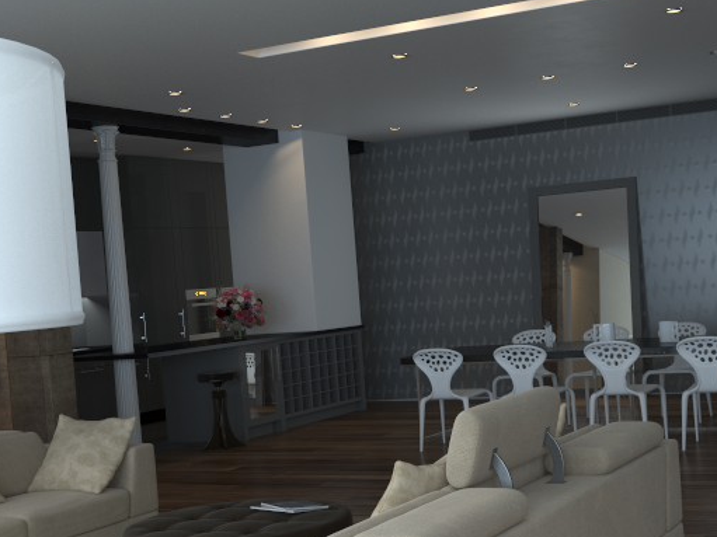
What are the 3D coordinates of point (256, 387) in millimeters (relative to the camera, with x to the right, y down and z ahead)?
(-969, 1134, 11828)

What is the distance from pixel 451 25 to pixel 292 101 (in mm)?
3030

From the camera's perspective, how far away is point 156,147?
1350cm

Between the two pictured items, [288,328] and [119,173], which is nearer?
[288,328]

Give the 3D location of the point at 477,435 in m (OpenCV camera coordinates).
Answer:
(0.39, 0.55, 4.04)

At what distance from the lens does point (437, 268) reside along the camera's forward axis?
14.1m

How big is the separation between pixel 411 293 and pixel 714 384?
584 centimetres

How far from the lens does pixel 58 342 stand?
9.50 m

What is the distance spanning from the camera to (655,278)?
12864mm

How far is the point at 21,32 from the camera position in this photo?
7455 millimetres

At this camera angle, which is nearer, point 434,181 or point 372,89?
point 372,89

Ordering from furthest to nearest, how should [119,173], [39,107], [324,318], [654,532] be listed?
[119,173] → [324,318] → [654,532] → [39,107]

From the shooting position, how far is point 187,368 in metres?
11.9

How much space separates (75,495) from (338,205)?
23.5ft

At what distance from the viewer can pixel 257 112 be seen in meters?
11.4

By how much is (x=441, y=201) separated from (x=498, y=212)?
715 mm

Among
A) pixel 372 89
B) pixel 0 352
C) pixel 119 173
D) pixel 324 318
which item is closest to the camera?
pixel 0 352

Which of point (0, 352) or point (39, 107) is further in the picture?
point (0, 352)

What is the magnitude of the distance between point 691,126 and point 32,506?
8525mm

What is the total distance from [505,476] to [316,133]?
30.2ft

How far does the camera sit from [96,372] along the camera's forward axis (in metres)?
13.2

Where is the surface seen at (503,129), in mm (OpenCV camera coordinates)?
(1606, -1539, 13822)

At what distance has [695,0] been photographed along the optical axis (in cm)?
777
